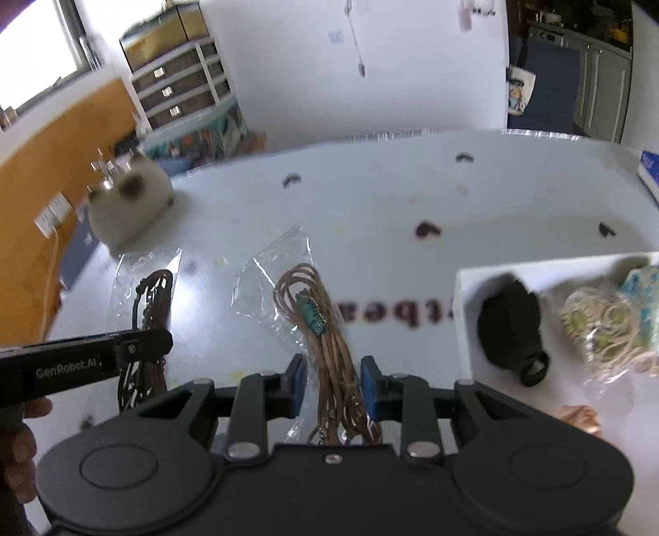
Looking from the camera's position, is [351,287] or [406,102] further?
[406,102]

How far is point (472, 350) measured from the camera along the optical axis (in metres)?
0.22

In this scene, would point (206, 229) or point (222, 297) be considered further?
point (206, 229)

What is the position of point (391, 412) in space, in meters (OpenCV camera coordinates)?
(0.018, 0.041, 0.093)

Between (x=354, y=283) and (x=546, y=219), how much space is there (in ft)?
0.78

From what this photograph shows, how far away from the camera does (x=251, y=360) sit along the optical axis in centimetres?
25.9

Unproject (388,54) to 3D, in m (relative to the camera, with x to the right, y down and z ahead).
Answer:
(0.202, -0.894, 0.923)

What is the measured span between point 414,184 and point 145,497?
1.304 ft

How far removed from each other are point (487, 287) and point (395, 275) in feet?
0.30

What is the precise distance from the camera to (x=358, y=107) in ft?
3.68

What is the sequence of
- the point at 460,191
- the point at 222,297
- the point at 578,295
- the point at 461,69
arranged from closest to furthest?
the point at 578,295
the point at 222,297
the point at 460,191
the point at 461,69

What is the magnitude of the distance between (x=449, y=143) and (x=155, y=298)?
44.8cm

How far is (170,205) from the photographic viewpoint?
48.9 centimetres

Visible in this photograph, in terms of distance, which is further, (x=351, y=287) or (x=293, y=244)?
(x=293, y=244)

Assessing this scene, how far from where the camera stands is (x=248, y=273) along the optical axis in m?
0.33

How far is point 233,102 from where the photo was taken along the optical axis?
1080 mm

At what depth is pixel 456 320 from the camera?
23.1cm

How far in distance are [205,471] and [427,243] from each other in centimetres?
29.4

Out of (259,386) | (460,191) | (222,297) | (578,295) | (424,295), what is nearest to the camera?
(259,386)

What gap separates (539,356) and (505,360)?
0.03 metres

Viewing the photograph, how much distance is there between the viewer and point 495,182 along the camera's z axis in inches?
13.57

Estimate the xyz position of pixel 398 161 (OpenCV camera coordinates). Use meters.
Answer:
(0.090, -0.182, 0.413)

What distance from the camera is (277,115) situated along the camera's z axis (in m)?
1.18
